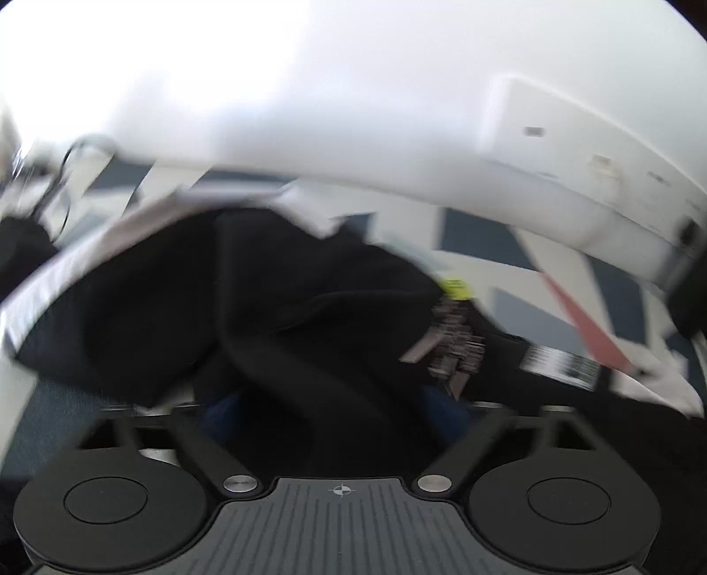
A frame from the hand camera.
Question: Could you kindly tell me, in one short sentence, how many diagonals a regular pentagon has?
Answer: A regular pentagon has five diagonals.

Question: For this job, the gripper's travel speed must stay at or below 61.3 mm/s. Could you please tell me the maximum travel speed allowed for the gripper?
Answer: 61.3 mm/s

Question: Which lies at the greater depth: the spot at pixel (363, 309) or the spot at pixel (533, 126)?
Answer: spot at pixel (533, 126)

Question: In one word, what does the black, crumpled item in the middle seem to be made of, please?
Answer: Fabric

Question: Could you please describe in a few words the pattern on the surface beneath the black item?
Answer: Geometric shapes in blue, grey, white and red

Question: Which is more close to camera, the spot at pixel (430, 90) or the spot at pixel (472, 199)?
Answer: spot at pixel (430, 90)

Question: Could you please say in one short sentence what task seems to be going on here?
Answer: The gripper seems to be about to handle a dark piece of clothing.

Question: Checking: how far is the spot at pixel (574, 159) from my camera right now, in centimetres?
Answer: 27.4

